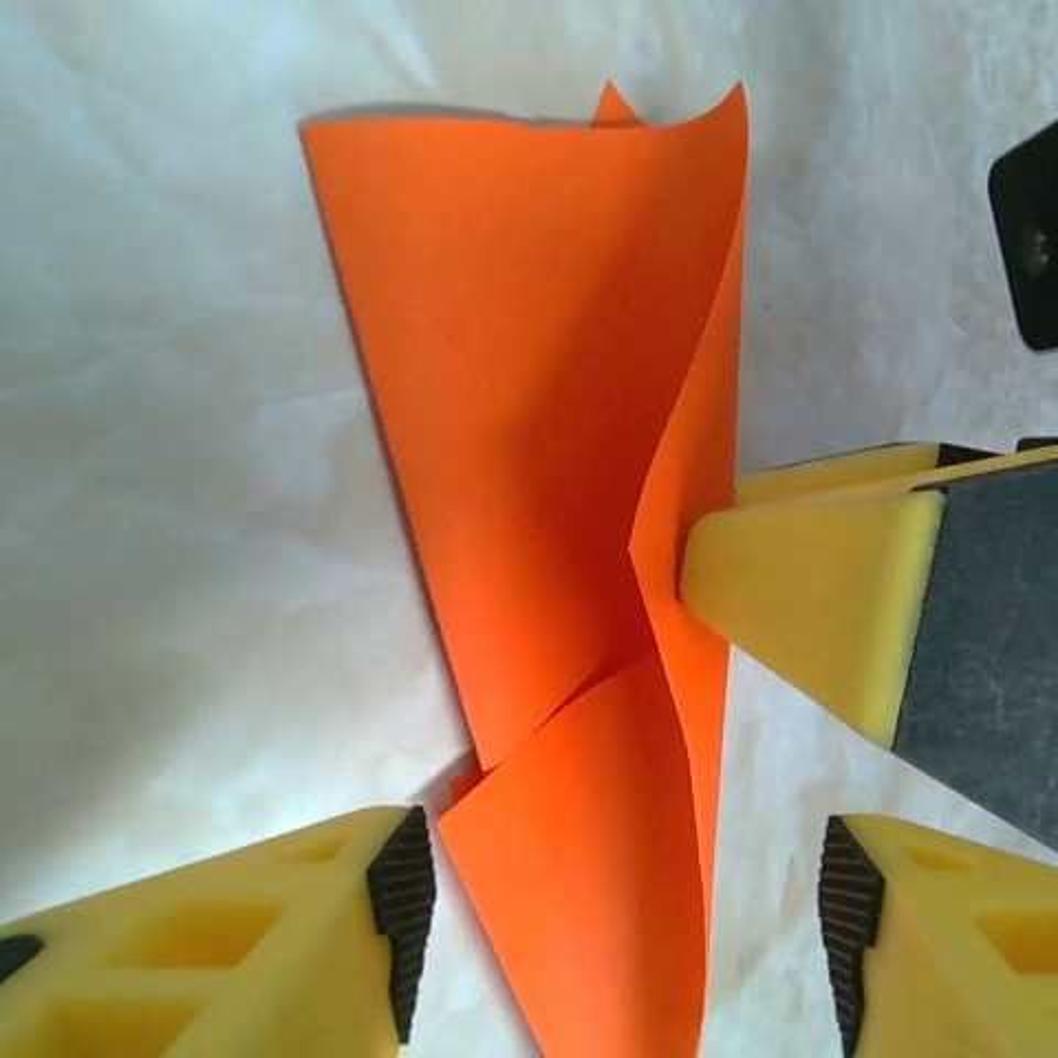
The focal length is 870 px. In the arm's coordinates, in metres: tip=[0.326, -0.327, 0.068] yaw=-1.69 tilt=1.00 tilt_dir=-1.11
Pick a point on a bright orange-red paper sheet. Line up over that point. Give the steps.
Bright orange-red paper sheet: pixel (543, 274)
Going straight down, the gripper lands at: (345, 777)
Error right in the picture ~ 0.031 m
Error up in the picture ~ 0.079 m
Picture right, in the arm's axes = (cos(yaw), sin(yaw)) = (cos(-1.69), sin(-1.69)) = (-0.119, -0.993)
Picture up, in the arm's axes = (-sin(yaw), cos(yaw)) = (0.993, -0.119)
Move = error right * picture right + error up * picture up = 0.031 * (-0.119, -0.993) + 0.079 * (0.993, -0.119) = (0.075, -0.040) m
Target = tip + move = (0.326, -0.327) + (0.075, -0.040) = (0.401, -0.367) m
Distance to move = sqrt(0.075**2 + (-0.040)**2) = 0.085 m
Lined up already (within 0.02 m)? 0.085 >= 0.02, so no
